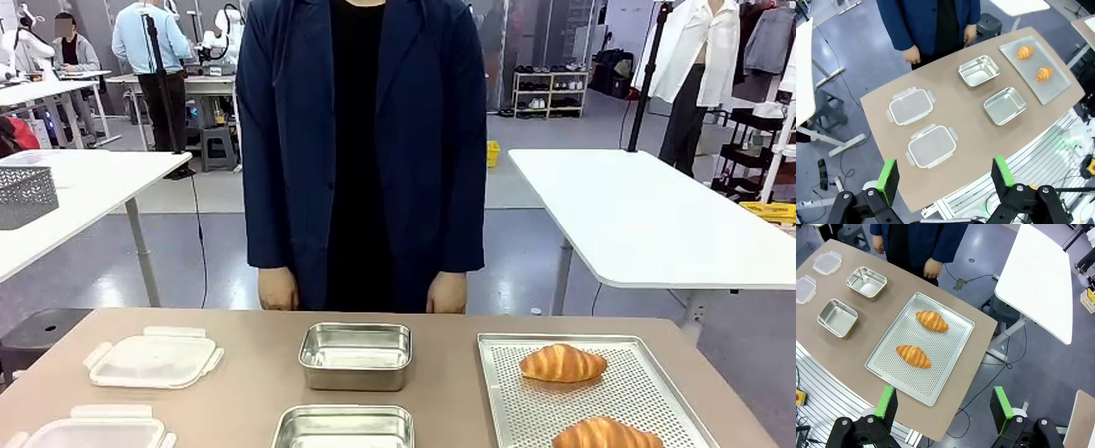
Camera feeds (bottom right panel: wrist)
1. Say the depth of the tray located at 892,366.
63.4 cm.
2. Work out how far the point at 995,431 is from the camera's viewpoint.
148.6 cm.
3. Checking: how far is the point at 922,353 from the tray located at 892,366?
13.0 cm.
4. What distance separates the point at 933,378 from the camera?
64.9 cm.
